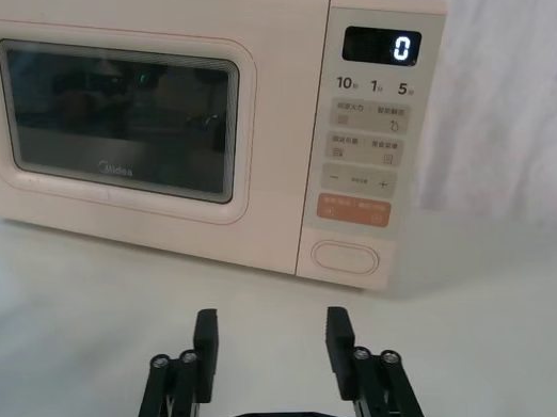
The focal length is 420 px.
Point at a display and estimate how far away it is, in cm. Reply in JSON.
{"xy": [381, 46], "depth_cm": 29.6}
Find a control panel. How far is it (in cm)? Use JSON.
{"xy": [365, 139], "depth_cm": 32.2}
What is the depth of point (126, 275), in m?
0.385
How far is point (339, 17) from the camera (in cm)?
29.5
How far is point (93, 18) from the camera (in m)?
0.336
